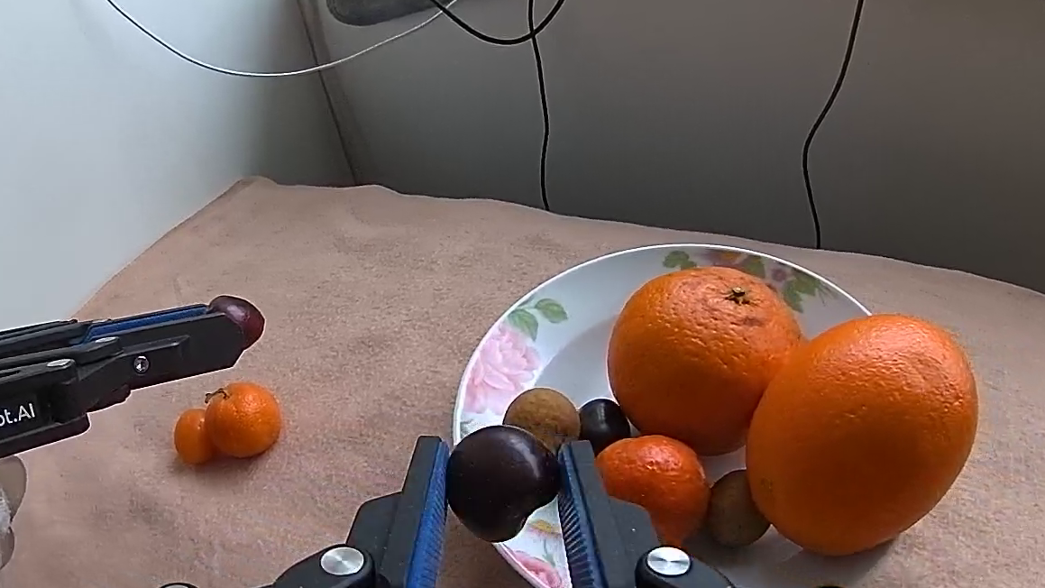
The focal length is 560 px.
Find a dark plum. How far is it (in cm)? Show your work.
Pixel: (500, 468)
Endpoints: (458, 516), (538, 441)
Size in the image = sqrt((538 - 458)**2 + (516 - 441)**2) = 110 px
Real size ~ 2.4 cm
Depth = focal length * real size / size in the image = 560 * 2.4 / 110 = 12.2 cm
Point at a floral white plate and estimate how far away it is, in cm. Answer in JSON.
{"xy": [550, 337], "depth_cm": 24.0}
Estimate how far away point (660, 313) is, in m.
0.183
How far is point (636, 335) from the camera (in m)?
0.187
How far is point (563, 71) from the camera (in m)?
0.426
